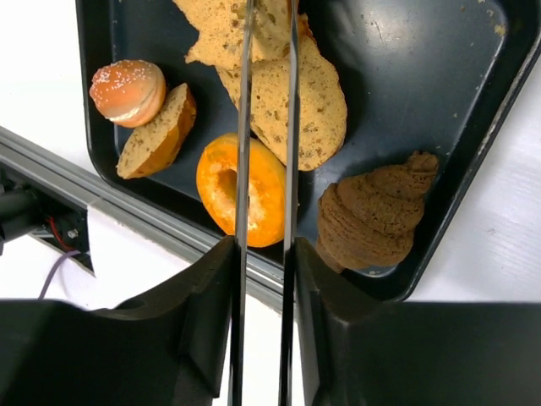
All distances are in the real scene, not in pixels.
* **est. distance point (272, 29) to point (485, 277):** 23 cm.
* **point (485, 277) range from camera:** 24 cm.
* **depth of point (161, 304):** 7 cm.
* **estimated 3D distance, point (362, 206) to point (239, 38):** 13 cm.
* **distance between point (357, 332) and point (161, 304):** 5 cm.
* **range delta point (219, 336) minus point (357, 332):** 7 cm.
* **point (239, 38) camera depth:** 20 cm.
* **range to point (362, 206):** 22 cm.
